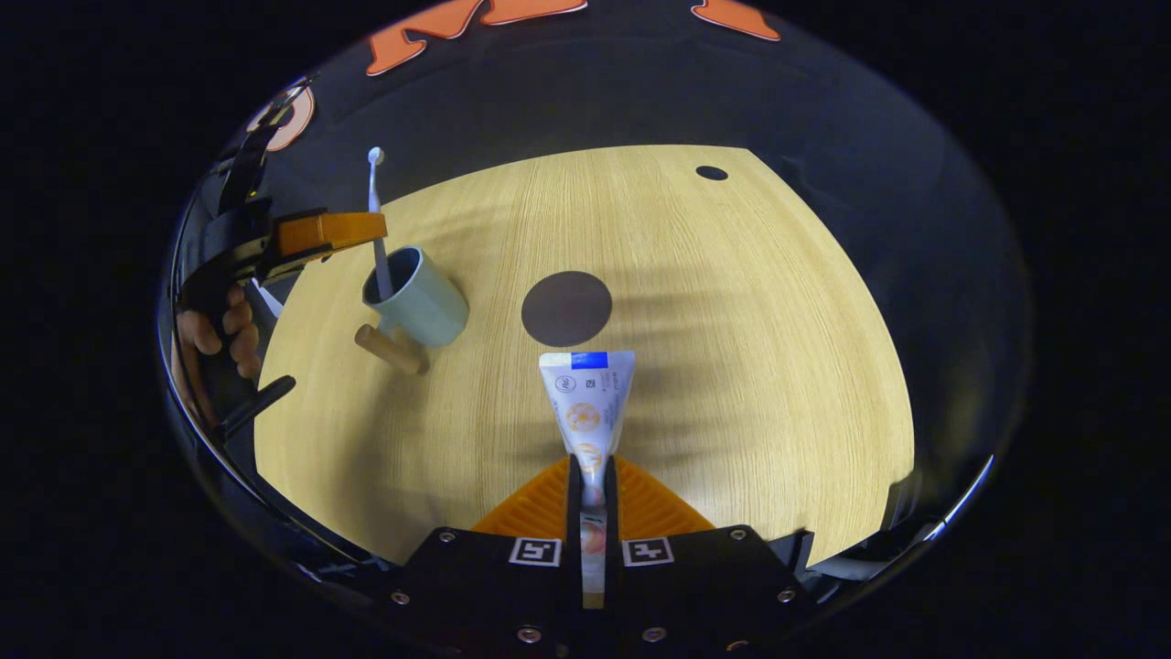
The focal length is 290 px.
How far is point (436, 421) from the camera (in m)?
0.247
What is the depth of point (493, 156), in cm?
44.6
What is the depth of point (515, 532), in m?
0.076
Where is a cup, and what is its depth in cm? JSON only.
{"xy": [415, 297], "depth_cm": 22.0}
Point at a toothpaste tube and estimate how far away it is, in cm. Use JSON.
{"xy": [587, 402], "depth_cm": 13.4}
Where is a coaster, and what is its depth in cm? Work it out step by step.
Position in the image: (566, 308)
Edges: (526, 329), (608, 288)
Span in the image = √((608 - 526)² + (329 - 288)²) = 92 px
True span ≈ 9.2 cm
Distance from the camera = focal length × true span / span in the image = 290 × 9.2 / 92 = 29.0 cm
